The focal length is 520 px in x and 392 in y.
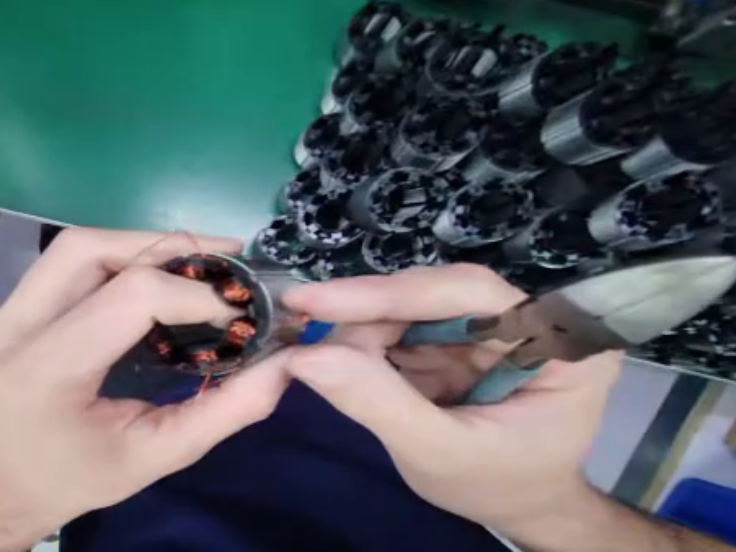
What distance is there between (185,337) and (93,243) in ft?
0.16

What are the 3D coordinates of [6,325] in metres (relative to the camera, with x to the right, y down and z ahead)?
(-0.100, 0.015, 0.126)

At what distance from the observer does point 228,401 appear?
15.3cm

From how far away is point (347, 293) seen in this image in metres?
0.14

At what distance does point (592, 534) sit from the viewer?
0.693ft

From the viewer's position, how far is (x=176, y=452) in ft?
0.49

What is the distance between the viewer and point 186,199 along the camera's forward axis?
45.9 cm

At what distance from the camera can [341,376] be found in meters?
0.14

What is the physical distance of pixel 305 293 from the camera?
0.14m

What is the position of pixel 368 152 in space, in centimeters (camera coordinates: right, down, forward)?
(-0.6, -11.1, 41.8)

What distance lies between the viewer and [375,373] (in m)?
0.15

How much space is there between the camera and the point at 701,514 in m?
0.67

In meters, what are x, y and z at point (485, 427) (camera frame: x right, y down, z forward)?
(0.034, 0.059, 0.164)
